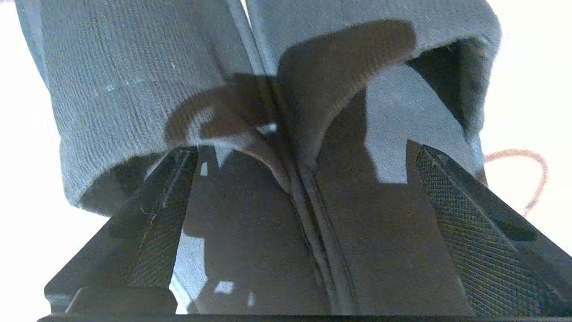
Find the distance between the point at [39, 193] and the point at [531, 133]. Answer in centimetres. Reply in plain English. roughly 26.5 centimeters
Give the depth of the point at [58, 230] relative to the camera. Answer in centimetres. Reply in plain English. Approximately 15.4 centimeters.
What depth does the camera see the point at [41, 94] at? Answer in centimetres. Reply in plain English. The depth is 15.3 centimeters.
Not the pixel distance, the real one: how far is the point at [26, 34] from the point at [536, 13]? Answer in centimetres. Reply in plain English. About 26.5 centimeters, straight-line.
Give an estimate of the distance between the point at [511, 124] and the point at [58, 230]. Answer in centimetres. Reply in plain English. Approximately 24.7 centimeters.
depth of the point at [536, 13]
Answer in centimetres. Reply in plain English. Somewhere near 14.6 centimeters.
